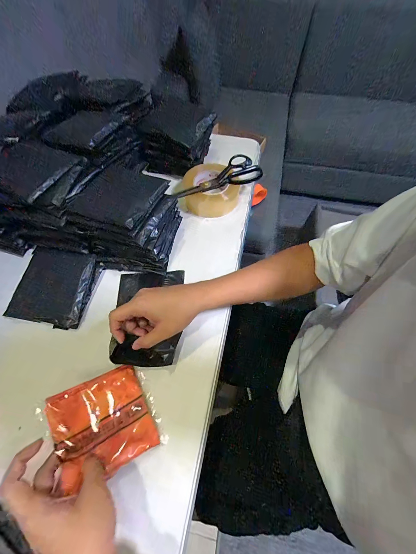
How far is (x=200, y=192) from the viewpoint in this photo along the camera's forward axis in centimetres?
48.7

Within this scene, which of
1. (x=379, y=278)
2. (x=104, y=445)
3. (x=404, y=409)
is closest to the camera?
(x=404, y=409)

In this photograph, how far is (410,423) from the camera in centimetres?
21.7

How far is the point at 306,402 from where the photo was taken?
0.374 m

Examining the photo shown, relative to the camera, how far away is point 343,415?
0.990 ft

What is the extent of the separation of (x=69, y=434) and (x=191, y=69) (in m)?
0.592

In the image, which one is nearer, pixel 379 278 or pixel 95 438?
pixel 379 278

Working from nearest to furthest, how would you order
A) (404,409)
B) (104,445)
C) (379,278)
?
(404,409) → (379,278) → (104,445)

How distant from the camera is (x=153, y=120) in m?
0.475

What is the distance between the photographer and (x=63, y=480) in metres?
0.271

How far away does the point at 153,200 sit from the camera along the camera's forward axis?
0.389 meters

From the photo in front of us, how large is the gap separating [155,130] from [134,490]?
0.639 m

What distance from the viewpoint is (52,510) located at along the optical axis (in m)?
0.235

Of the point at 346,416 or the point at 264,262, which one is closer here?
the point at 346,416

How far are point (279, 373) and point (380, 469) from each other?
0.369m

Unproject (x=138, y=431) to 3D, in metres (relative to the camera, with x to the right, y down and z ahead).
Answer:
(-0.102, 0.225, 0.328)

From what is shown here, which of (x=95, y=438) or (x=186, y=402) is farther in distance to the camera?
(x=186, y=402)

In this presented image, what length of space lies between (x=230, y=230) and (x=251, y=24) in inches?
13.89

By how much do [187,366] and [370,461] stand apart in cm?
25.7

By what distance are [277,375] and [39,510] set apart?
0.515 metres

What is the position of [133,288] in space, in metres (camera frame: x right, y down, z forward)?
(-0.153, 0.023, 0.458)

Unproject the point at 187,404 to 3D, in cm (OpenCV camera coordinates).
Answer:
(-3.4, 20.5, 36.4)

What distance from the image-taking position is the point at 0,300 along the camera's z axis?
34.72 inches
